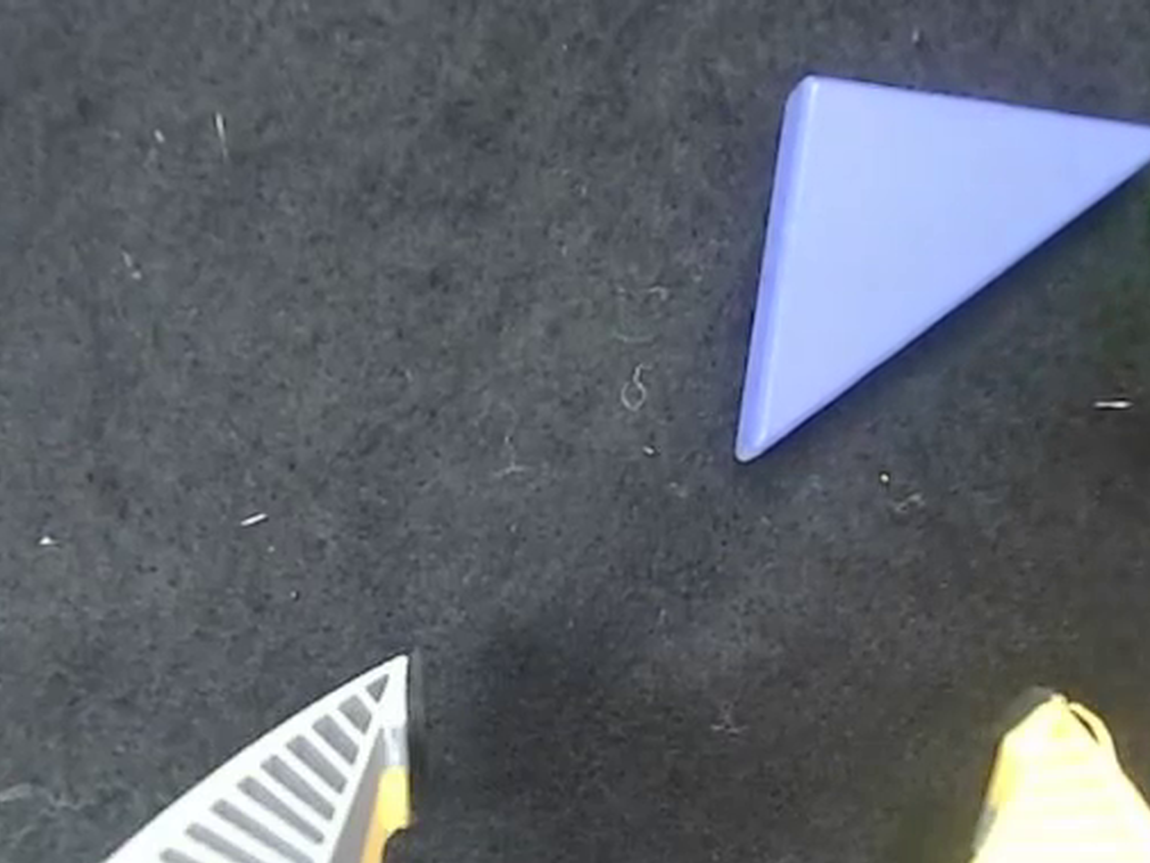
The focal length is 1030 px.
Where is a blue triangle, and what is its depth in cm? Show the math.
Location: (914, 194)
Opposite edges: (800, 88), (962, 302)
Apparent size = √((962 - 800)² + (302 - 88)²) = 268 px
Physical size ≈ 3.3 cm
Distance from the camera = focal length × physical size / apparent size = 1030 × 3.3 / 268 = 12.7 cm
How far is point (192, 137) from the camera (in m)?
0.14
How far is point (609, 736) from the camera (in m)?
0.14
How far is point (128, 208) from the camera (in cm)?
13.7
